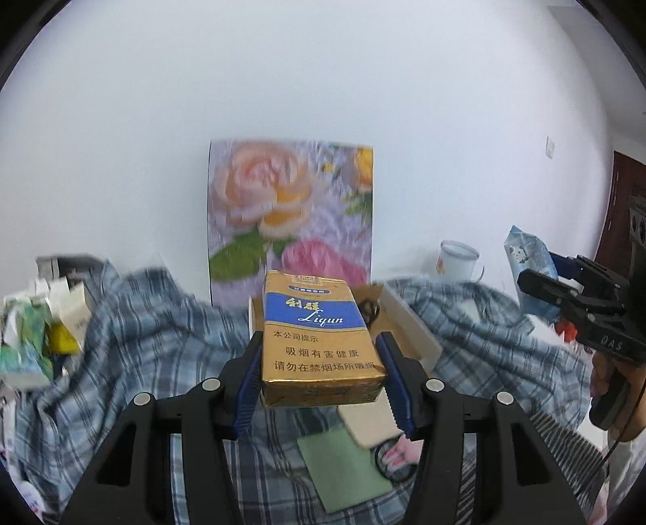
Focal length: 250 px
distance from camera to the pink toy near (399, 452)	19.6 centimetres
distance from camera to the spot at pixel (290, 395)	9.0 centimetres
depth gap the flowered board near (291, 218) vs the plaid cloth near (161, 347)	12.3 centimetres
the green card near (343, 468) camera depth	19.2 centimetres
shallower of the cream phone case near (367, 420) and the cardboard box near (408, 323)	the cream phone case
